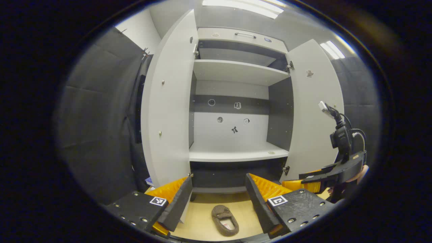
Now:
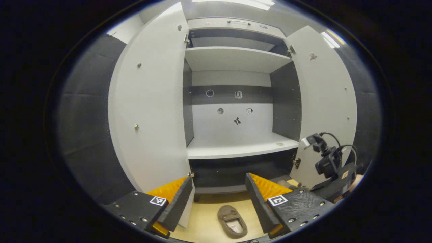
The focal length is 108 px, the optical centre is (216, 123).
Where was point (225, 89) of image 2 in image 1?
[226, 99]
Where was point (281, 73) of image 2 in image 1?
[279, 87]
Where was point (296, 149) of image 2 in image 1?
[286, 158]
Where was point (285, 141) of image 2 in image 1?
[276, 150]
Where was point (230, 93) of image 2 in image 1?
[230, 104]
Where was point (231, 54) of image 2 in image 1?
[234, 68]
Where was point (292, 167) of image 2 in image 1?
[281, 174]
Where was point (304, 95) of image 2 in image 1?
[297, 109]
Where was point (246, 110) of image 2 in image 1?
[243, 120]
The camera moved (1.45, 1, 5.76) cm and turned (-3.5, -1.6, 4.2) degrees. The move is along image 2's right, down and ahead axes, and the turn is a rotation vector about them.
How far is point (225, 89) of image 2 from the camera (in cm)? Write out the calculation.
Same point in image 1: (226, 99)
Lens distortion: too large to triangulate
Estimated depth ≈ 59.0 cm
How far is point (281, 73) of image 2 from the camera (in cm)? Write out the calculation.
Same point in image 1: (279, 87)
Lens distortion: too large to triangulate
Estimated depth ≈ 46.4 cm
